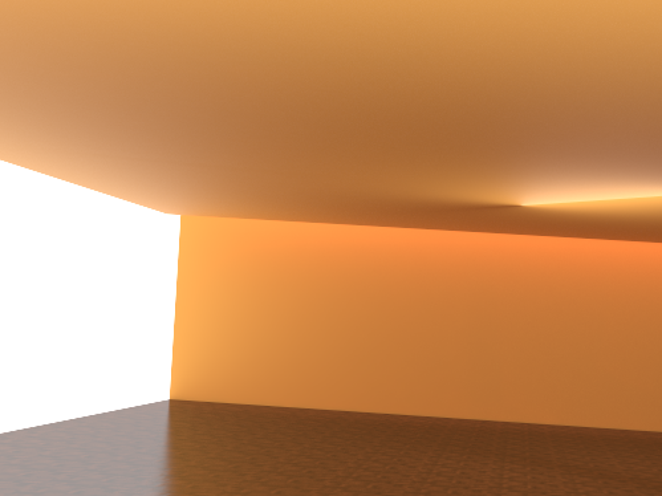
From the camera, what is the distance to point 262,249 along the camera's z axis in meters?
11.3

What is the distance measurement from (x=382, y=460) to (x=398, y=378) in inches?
147

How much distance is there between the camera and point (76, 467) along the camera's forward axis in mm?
6296

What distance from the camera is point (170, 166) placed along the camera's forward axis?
285 inches

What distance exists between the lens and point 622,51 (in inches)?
136

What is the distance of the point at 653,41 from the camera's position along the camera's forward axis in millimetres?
3324

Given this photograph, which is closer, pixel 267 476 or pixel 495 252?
pixel 267 476

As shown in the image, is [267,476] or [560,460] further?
[560,460]

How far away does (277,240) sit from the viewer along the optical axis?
36.8 ft

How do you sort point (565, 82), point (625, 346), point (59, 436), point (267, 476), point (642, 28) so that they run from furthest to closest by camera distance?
point (625, 346) > point (59, 436) > point (267, 476) > point (565, 82) > point (642, 28)

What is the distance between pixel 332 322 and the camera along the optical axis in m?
11.1

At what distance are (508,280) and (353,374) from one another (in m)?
1.70

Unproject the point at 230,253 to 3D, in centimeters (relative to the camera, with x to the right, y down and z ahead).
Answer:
(-94, 6, 1130)

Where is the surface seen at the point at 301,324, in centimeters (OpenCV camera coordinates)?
(-27, 72, 1115)

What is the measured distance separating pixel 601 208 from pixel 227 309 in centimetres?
451

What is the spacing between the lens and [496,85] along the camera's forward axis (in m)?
4.11

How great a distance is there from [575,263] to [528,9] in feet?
25.9

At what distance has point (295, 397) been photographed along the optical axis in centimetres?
1111

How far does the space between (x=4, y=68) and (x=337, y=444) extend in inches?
166

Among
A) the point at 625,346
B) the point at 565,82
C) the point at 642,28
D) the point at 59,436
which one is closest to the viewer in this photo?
the point at 642,28

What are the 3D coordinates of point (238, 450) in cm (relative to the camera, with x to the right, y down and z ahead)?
(-58, 127, 744)

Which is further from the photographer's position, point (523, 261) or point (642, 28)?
point (523, 261)

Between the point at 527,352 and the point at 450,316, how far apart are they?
792 millimetres
